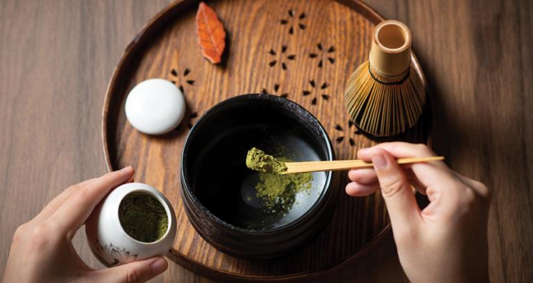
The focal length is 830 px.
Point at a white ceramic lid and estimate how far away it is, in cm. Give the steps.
Pixel: (155, 106)
Endpoints: (125, 111), (184, 101)
Apparent size = √((184 - 125)² + (111 - 101)²) = 60 px
Physical size ≈ 5.1 cm
Distance = focal length · physical size / apparent size = 830 · 5.1 / 60 = 70.5 cm
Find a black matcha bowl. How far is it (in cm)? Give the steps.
Pixel: (237, 183)
Endpoints: (249, 95), (259, 258)
Apparent size = √((259 - 249)² + (258 - 95)²) = 163 px
Physical size ≈ 13.8 cm
Distance = focal length · physical size / apparent size = 830 · 13.8 / 163 = 70.3 cm
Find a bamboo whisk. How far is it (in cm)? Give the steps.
Pixel: (386, 84)
Endpoints: (380, 135), (394, 20)
Apparent size = √((394 - 380)² + (135 - 20)²) = 116 px
Physical size ≈ 9.4 cm
Distance = focal length · physical size / apparent size = 830 · 9.4 / 116 = 67.3 cm
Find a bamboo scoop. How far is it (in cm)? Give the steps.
Pixel: (306, 167)
Endpoints: (246, 164), (443, 158)
Apparent size = √((443 - 246)² + (164 - 158)²) = 197 px
Physical size ≈ 15.4 cm
Distance = focal length · physical size / apparent size = 830 · 15.4 / 197 = 64.9 cm
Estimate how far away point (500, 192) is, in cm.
72.4
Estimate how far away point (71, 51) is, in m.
0.775
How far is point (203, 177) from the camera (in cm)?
71.3
